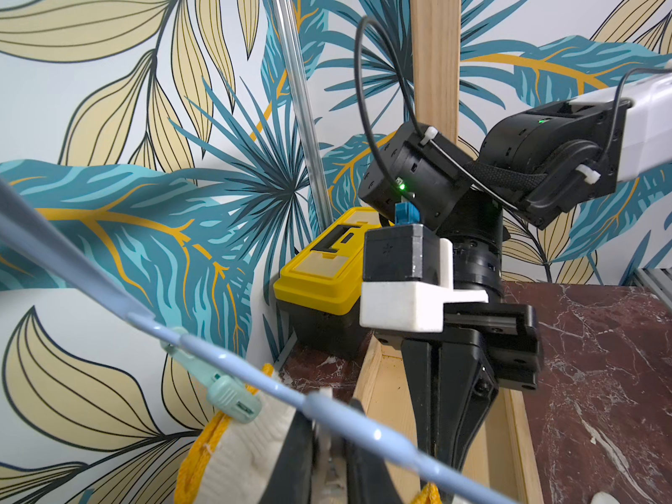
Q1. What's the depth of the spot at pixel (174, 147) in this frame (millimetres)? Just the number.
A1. 411

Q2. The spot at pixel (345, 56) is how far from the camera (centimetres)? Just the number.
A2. 64.4

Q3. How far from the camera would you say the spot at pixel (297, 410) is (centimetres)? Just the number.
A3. 8.8

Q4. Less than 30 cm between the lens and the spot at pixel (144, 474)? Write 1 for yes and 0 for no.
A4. 0

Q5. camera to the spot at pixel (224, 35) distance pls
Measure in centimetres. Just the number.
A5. 49.8

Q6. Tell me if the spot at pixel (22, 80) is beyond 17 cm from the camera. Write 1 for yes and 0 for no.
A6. 1

